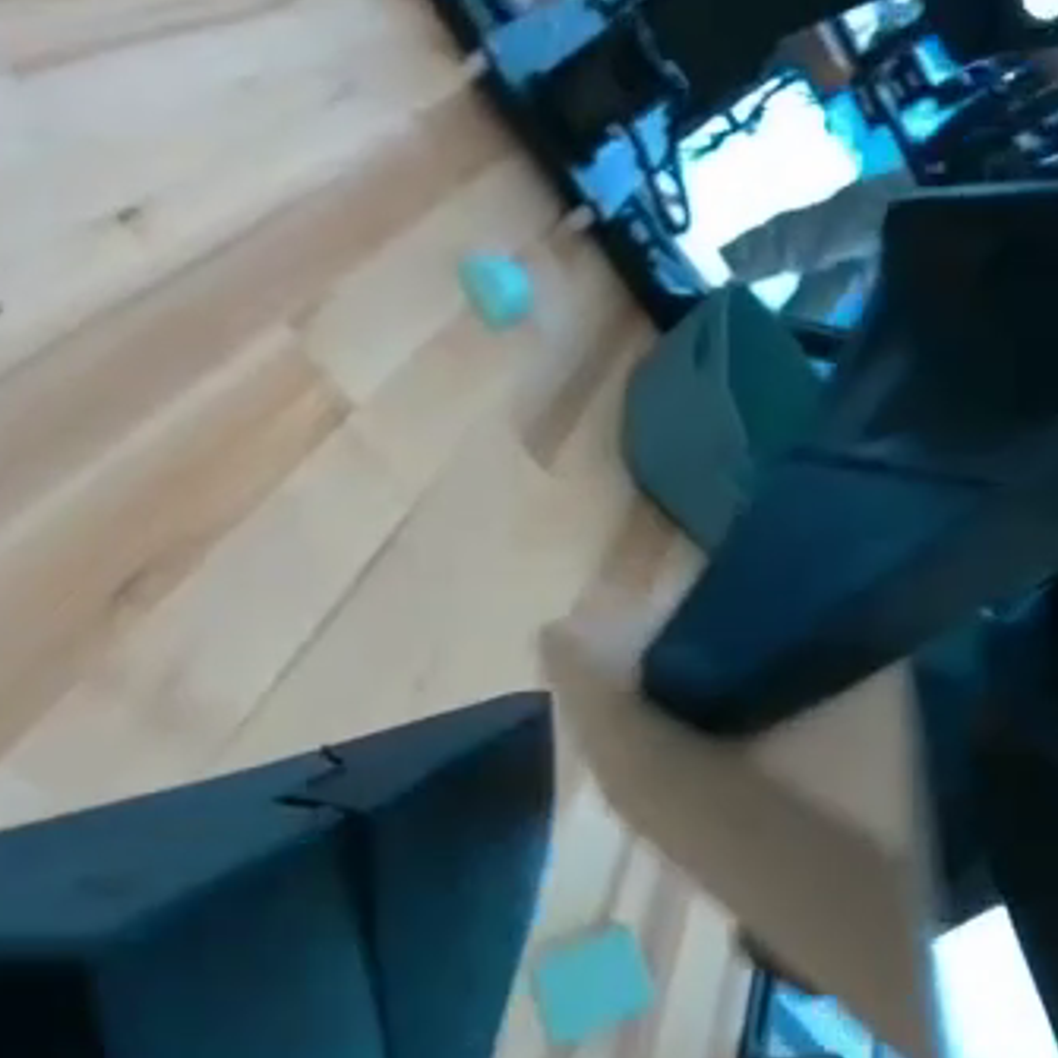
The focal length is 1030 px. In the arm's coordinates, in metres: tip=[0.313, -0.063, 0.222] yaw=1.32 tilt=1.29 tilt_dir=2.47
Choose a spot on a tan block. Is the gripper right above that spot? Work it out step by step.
Tan block: at (724, 759)
Where the gripper would land: (764, 741)
Gap right in the image ≈ -0.012 m
Gap up in the image ≈ -0.009 m
Image right, in the arm's axes = (cos(yaw), sin(yaw)) = (cos(1.32), sin(1.32)) = (0.248, 0.969)
Image up, in the arm's axes = (-sin(yaw), cos(yaw)) = (-0.969, 0.248)
Move = gap right × image right + gap up × image up = -0.012 × (0.248, 0.969) + (-0.009) × (-0.969, 0.248) = (0.006, -0.014) m
Goal = tip + move = (0.313, -0.063) + (0.006, -0.014) = (0.319, -0.077) m
Distance to move = √(0.006² + (-0.014)²) = 0.015 m
Lined up (within 0.02 m)? 0.015 < 0.02, so yes
